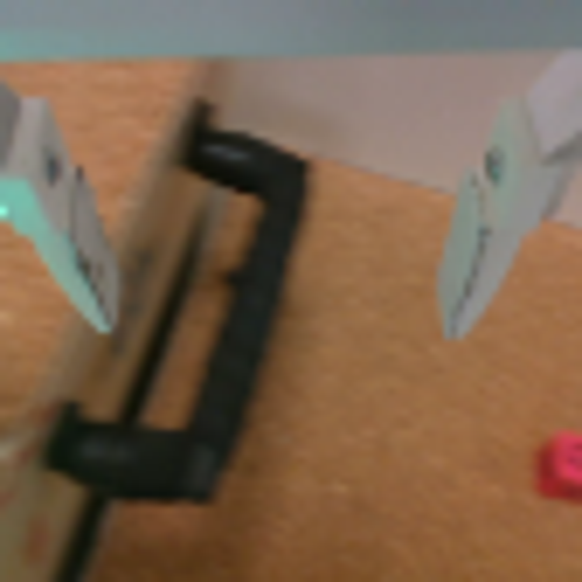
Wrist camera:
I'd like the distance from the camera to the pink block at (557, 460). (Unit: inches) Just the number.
19.3

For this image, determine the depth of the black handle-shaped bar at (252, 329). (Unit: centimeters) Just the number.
37.1

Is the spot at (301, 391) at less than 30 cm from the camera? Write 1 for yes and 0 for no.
0

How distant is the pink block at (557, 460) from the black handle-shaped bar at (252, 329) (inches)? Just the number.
9.7

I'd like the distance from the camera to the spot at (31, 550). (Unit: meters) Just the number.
0.356

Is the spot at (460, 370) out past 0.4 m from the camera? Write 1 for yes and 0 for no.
1

